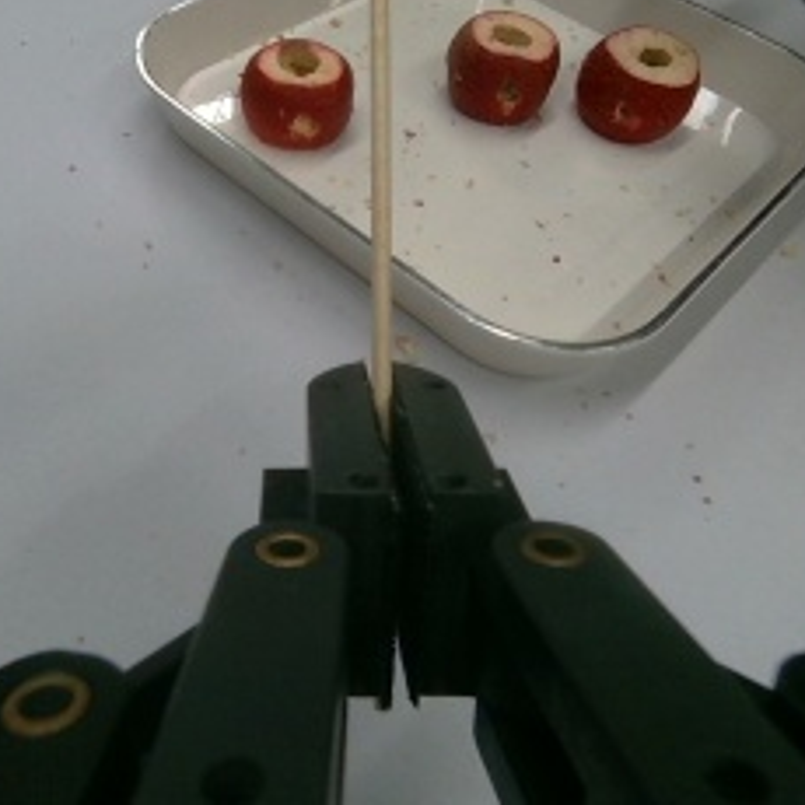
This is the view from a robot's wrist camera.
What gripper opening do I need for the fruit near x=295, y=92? approximately 3 centimeters
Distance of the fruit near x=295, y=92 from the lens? approximately 18 centimeters
